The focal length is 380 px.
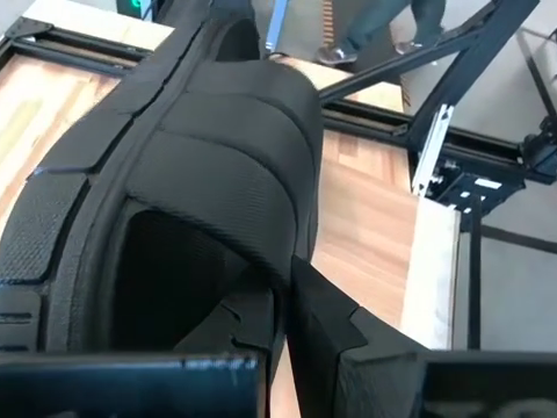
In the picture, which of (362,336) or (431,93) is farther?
(431,93)

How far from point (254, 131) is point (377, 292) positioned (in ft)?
0.978

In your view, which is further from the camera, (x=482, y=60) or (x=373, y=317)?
(x=482, y=60)

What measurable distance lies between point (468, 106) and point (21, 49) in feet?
7.985

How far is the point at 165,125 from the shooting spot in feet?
0.341

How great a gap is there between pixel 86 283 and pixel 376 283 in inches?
13.06

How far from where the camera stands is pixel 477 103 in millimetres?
2444

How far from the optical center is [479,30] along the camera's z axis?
0.509m

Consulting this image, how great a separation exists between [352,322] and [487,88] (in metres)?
2.957

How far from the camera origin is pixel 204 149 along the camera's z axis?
3.93 inches

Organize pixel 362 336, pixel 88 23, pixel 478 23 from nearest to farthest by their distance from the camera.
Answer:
pixel 362 336 → pixel 478 23 → pixel 88 23

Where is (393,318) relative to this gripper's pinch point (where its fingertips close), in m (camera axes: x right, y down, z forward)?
(0.105, 0.082, 0.248)

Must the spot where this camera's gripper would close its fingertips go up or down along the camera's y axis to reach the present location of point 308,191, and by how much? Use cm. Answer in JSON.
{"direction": "up", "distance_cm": 2.6}

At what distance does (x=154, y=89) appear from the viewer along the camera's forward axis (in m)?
0.114

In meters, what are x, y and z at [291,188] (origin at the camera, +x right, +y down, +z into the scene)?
(0.004, -0.006, 0.108)

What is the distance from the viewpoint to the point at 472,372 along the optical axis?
37 millimetres

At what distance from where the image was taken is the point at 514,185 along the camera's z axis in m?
0.732

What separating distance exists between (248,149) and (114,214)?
0.039 m

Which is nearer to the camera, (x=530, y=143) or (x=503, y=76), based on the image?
(x=530, y=143)

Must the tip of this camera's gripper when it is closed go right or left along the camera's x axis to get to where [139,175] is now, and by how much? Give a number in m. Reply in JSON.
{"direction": "left", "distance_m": 0.036}

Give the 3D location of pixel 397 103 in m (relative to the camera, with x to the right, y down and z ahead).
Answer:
(0.228, -0.202, 0.744)

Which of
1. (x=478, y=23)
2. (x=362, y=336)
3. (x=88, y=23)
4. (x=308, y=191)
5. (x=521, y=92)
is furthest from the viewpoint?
(x=521, y=92)

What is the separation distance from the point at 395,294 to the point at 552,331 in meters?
1.684

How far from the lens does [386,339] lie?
2.46 inches

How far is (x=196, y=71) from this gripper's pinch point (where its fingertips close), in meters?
0.075

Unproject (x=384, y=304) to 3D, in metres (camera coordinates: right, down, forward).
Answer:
(0.100, 0.091, 0.364)

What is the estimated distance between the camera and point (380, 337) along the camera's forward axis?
0.063 metres
